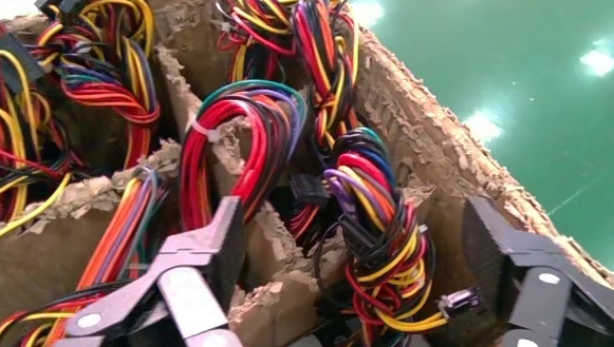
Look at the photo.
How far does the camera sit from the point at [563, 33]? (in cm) About 158.7 cm
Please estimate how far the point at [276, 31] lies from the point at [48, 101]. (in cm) About 11.7 cm
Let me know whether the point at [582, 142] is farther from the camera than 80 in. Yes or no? No
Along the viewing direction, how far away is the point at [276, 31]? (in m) About 0.232 m
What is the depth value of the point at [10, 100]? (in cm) About 20.8 cm
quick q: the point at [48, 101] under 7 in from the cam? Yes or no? No
